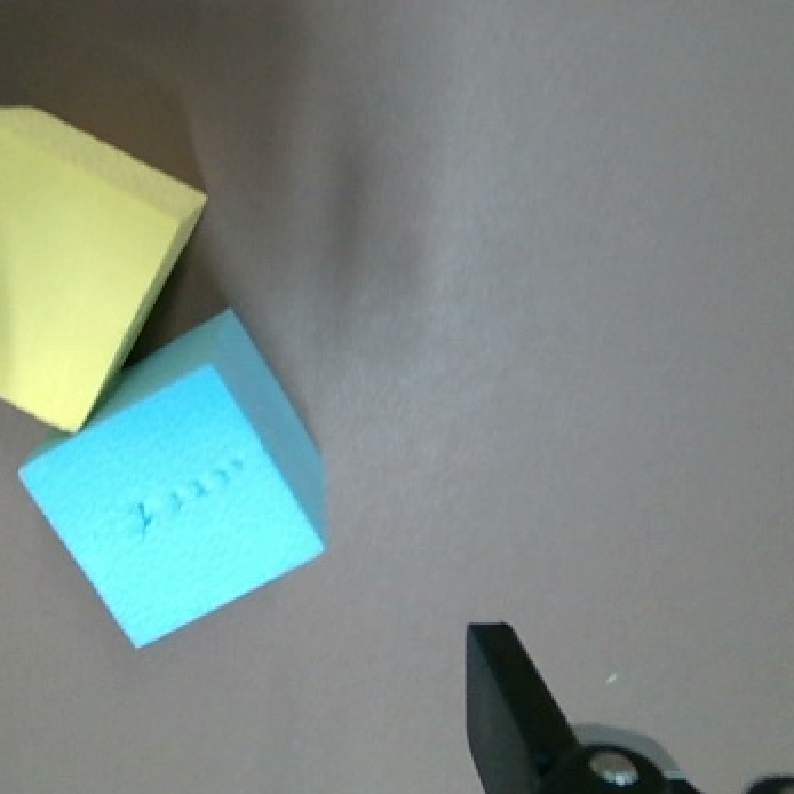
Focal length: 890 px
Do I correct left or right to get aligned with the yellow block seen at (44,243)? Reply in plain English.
To reach the yellow block seen at (44,243), the hand has to go left.
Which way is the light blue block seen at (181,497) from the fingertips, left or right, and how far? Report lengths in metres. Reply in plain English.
Relative to the jaws, the side-to-side position of the light blue block seen at (181,497) is 0.010 m to the left.
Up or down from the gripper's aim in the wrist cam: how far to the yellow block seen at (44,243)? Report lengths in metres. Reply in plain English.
In the tool frame, the up-or-down offset from the tool line to the yellow block seen at (44,243) is 0.071 m up.
